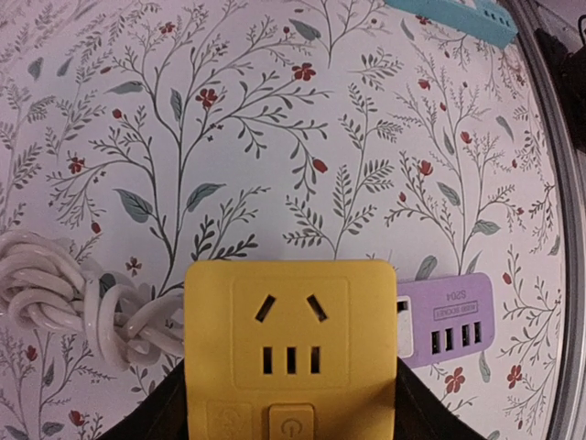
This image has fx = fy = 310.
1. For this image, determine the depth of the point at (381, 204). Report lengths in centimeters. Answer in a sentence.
The distance from the camera to the point at (381, 204) is 20.0 centimeters.
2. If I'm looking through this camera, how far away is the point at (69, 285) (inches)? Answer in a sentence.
The camera sees the point at (69, 285) at a depth of 5.3 inches.
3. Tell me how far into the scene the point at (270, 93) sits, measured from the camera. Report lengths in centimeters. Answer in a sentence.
From where the picture was taken, the point at (270, 93) is about 21.3 centimeters away.
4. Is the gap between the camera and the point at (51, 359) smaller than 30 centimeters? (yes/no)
yes
